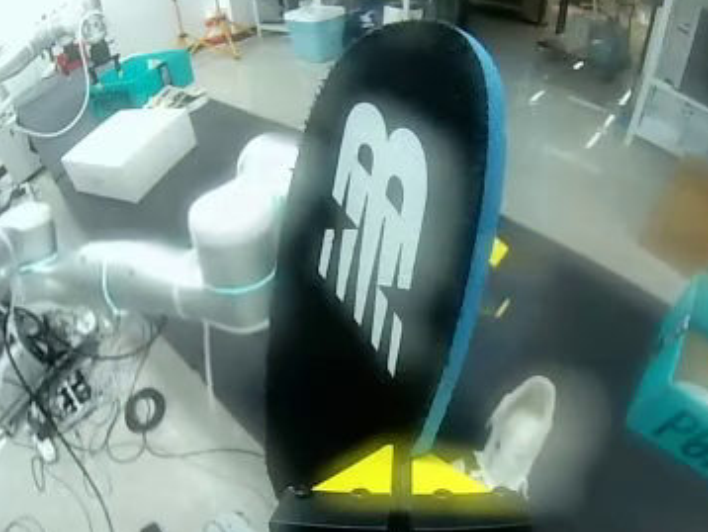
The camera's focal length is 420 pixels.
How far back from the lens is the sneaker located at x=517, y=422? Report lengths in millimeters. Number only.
548
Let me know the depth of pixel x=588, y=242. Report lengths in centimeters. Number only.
189.1
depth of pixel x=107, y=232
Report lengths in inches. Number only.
41.4
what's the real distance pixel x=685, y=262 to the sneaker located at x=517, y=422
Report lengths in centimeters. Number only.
180.3
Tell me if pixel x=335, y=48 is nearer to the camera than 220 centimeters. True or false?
False.
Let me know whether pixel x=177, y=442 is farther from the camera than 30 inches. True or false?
True.
